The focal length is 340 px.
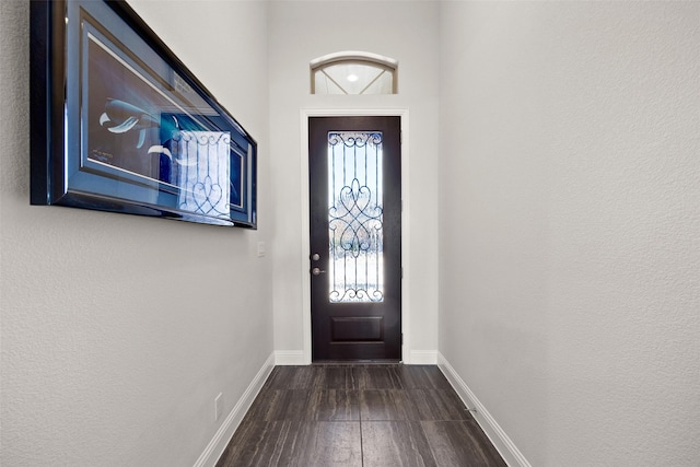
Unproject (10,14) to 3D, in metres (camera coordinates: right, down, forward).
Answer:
(-0.68, -0.44, 0.69)

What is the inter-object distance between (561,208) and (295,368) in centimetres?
244

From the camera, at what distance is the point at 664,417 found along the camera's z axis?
871 mm

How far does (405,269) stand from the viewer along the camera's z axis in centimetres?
302

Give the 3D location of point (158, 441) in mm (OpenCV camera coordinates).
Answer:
(-669, 725, 1196)

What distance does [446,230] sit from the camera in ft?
8.97

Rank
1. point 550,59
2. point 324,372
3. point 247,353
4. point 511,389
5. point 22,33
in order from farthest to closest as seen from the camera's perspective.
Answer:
point 324,372
point 247,353
point 511,389
point 550,59
point 22,33

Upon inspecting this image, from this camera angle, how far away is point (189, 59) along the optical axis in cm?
148

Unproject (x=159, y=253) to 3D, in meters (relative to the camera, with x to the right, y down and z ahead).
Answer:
(-0.67, 0.07, 1.20)

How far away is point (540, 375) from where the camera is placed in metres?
1.39

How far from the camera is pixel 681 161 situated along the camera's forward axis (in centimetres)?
82

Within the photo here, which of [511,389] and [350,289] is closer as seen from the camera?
[511,389]

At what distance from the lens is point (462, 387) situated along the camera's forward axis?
2.35m

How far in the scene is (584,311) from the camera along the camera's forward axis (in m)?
1.13

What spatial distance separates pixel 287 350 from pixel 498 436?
5.97 feet

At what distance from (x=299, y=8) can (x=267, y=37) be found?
0.39 m

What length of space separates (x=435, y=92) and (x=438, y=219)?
1111 mm

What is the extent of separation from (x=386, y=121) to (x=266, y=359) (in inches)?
88.5

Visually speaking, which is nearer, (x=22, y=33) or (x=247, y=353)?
(x=22, y=33)

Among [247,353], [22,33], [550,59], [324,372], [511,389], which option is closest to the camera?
[22,33]

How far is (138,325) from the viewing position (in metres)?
1.08

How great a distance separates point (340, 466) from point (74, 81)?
182cm

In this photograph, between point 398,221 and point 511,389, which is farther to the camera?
point 398,221
